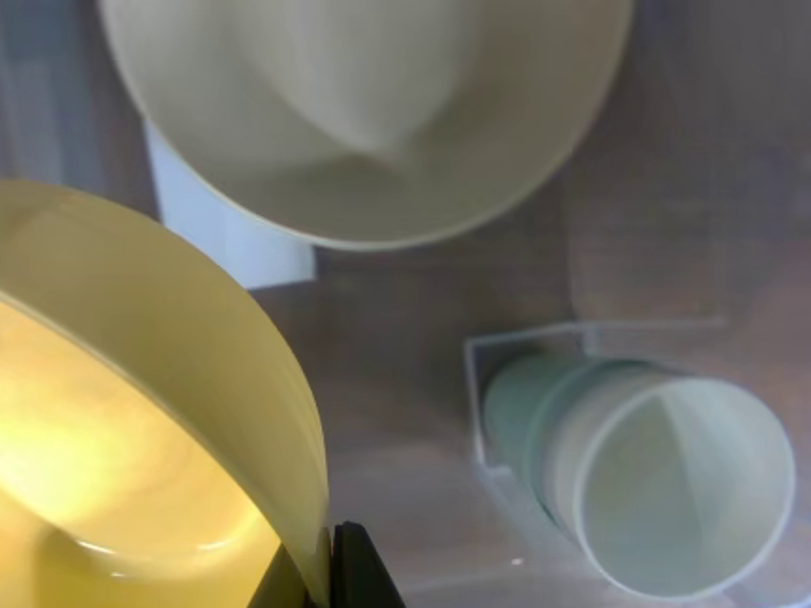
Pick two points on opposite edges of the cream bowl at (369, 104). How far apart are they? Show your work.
Real size ≈ 17.1 cm
Edges: (155, 125), (589, 125)
Size in the image = 589 - 155 = 434 px
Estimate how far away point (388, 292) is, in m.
0.321
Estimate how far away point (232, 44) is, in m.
0.276
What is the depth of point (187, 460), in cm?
13.3
